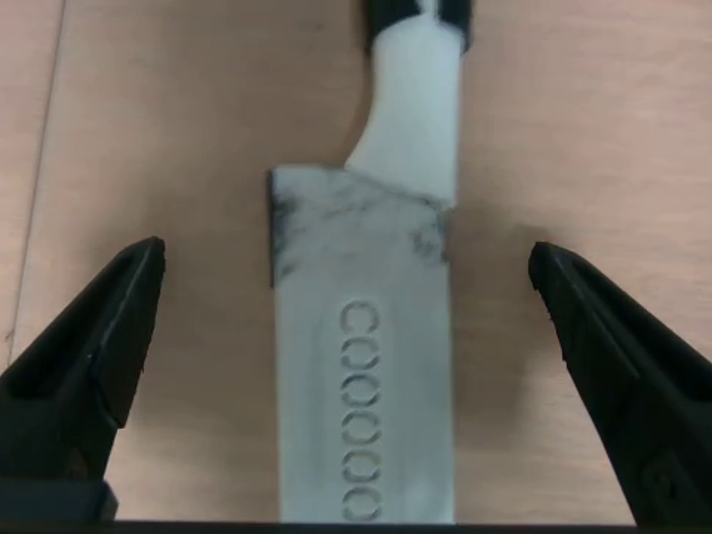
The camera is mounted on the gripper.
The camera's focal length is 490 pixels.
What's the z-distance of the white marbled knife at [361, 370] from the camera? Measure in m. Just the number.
0.119
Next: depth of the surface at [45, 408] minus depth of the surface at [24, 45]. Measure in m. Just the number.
-0.064
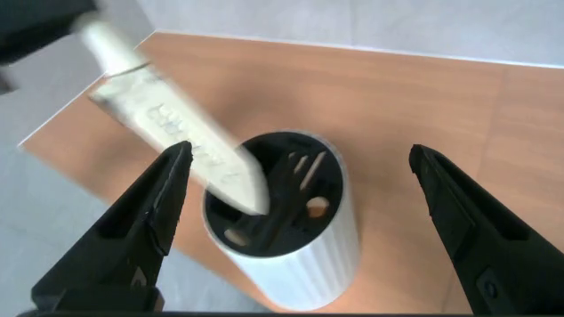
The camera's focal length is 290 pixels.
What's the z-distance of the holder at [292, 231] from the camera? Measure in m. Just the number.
0.255
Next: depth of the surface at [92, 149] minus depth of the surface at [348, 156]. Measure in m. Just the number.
0.237
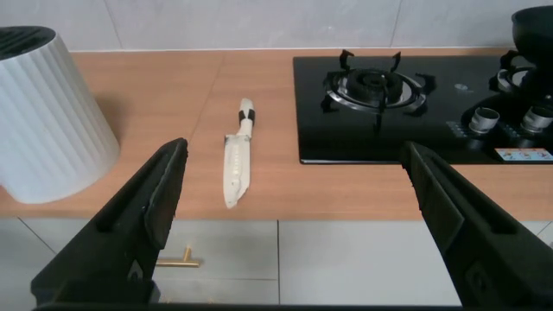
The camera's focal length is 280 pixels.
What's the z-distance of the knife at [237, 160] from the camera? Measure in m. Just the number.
0.423
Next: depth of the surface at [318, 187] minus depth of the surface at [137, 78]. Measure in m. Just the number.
-0.245
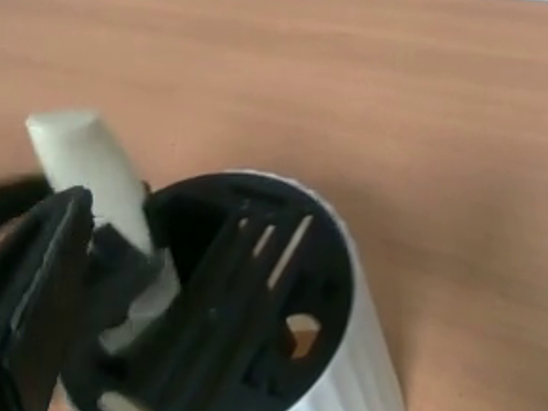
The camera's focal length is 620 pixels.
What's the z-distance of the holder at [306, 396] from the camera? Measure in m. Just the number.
0.243
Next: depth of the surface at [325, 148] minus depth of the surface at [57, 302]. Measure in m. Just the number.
0.498
